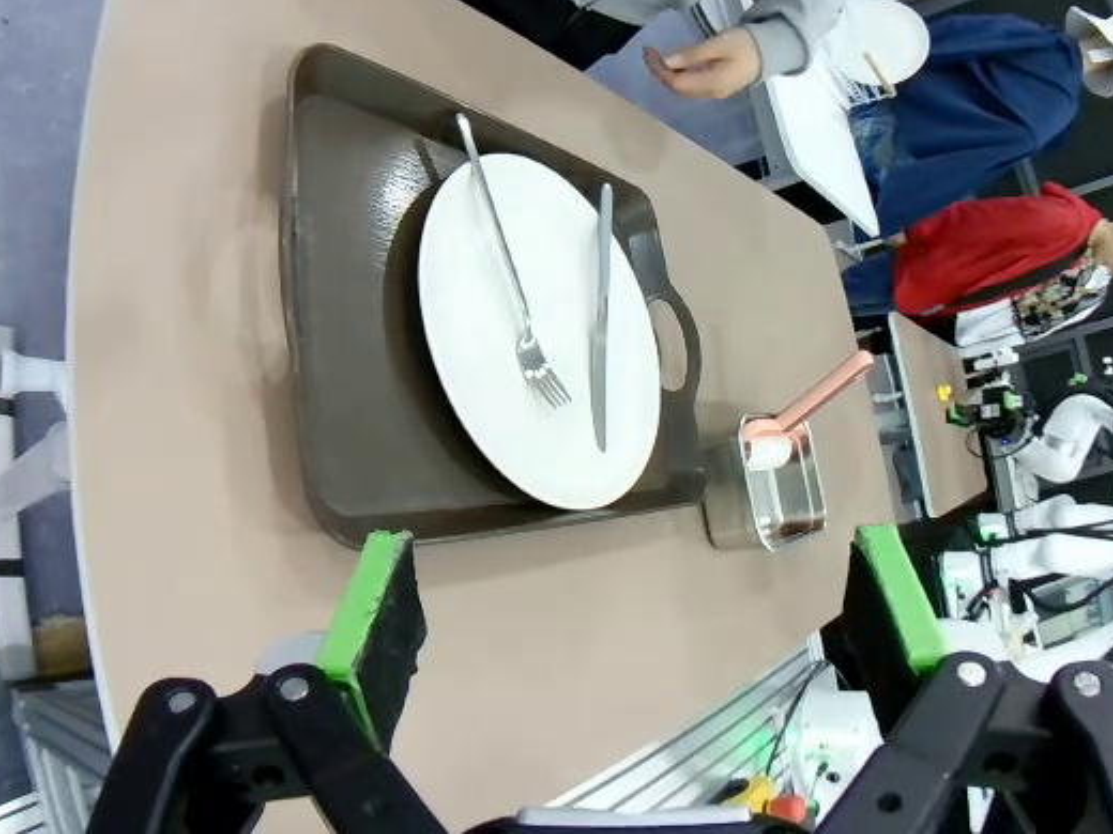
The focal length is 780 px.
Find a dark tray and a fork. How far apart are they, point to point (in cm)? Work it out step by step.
Dark tray: pixel (390, 458), depth ≈ 41.0 cm
Fork: pixel (536, 373), depth ≈ 51.6 cm
Gap in the image plane ≈ 8.1 cm
Depth gap = 51.6 − 41.0 = 10.6 cm
Straight-line distance = √(gap in the image plane² + depth gap²) = √(8.1² + 10.6²) = 13.3 cm
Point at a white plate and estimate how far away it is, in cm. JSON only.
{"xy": [536, 443], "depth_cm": 50.1}
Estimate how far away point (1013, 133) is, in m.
1.696
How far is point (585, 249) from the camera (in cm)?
60.3
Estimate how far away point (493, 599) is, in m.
0.447
